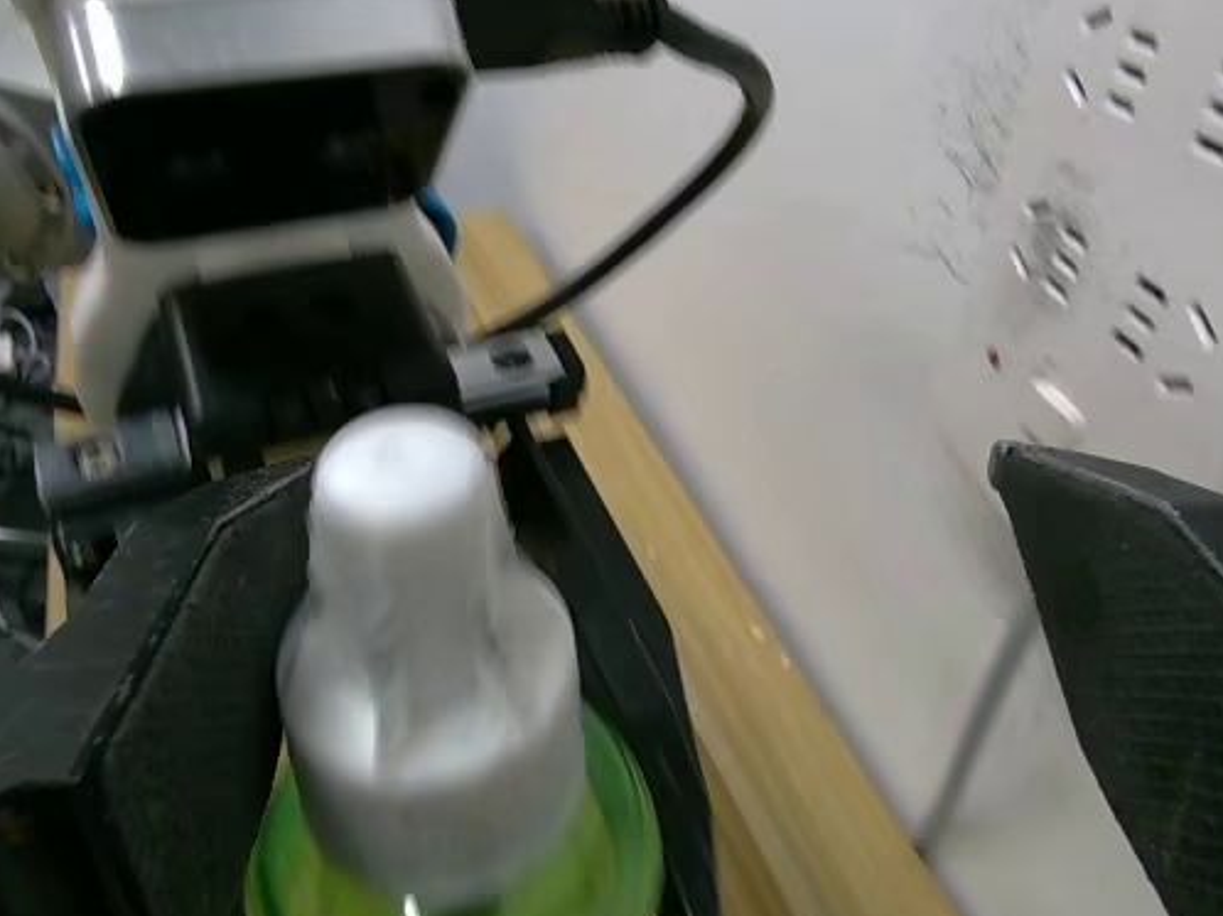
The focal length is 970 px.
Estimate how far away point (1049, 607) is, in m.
0.095
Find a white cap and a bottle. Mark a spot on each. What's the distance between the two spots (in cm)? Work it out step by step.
White cap: at (428, 671), depth: about 8.2 cm
Bottle: at (462, 823), depth: about 8.3 cm
Gap across the image: about 1.4 cm
Depth gap = 8.3 - 8.2 = 0.1 cm
Distance = sqrt(gap across the image^2 + depth gap^2) = sqrt(1.4^2 + 0.1^2) = 1.4 cm
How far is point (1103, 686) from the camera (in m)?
0.084
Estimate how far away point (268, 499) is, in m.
0.080
